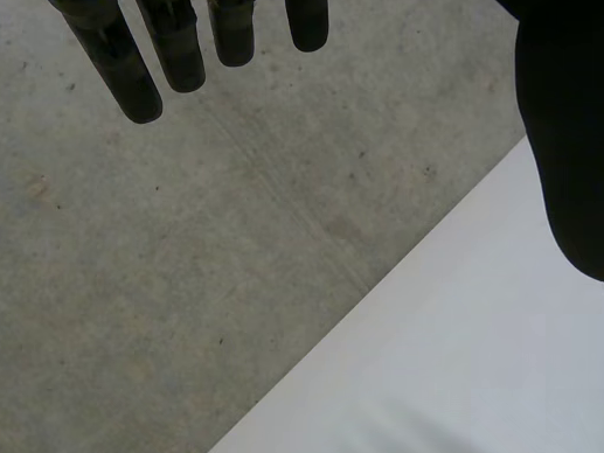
Checking pixel (70, 242) against pixel (463, 396), the farther from the camera turns out to be pixel (70, 242).
From the viewpoint of this photo, pixel (60, 79) is 24.2 inches away.
Looking through the camera, pixel (150, 166) is about 25.1 inches away.
Pixel (400, 311) lies at roughly 22.1 inches from the camera.
Pixel (95, 248) is at a depth of 24.1 inches.
